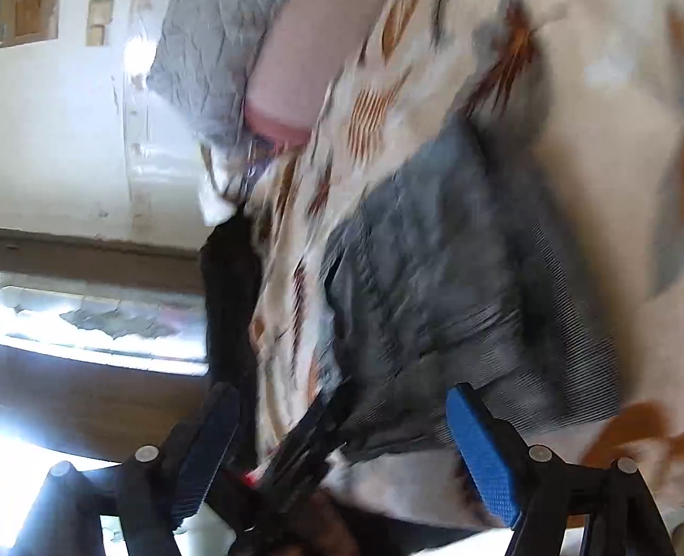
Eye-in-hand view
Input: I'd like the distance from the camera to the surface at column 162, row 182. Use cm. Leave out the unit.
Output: 117
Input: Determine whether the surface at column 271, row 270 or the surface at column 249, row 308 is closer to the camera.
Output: surface at column 271, row 270
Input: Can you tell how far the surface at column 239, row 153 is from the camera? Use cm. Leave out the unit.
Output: 80
